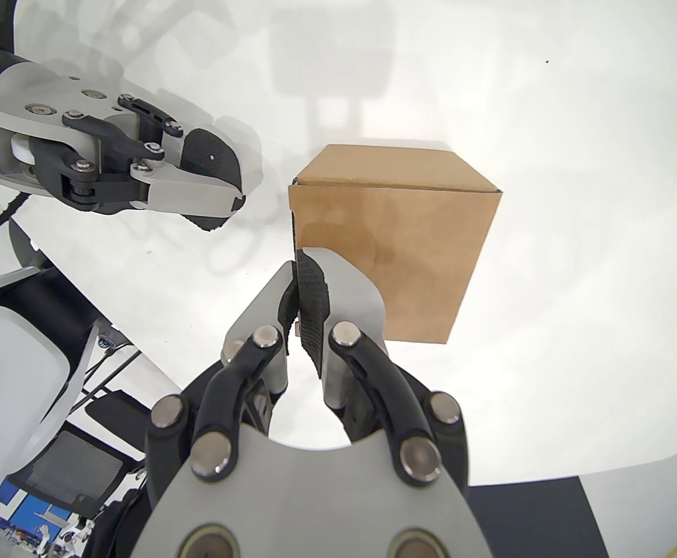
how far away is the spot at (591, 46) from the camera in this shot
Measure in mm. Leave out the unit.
134
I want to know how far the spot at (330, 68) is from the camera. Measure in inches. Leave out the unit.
6.1
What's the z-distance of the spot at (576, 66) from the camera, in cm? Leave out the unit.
14.1
